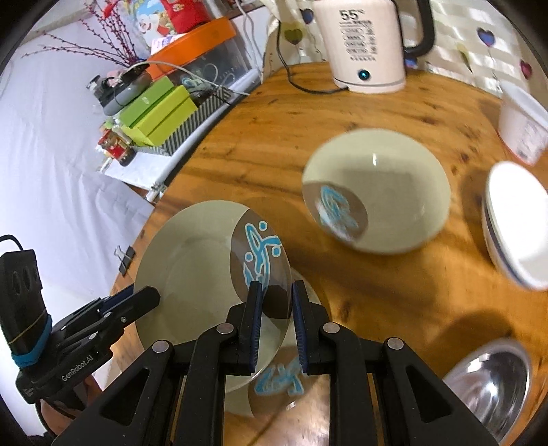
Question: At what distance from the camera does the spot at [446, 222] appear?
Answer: 14.9 centimeters

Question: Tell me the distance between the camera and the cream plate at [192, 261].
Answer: 16.5 centimeters

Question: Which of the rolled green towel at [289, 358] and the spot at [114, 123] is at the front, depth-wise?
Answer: can't see any rolled green towel

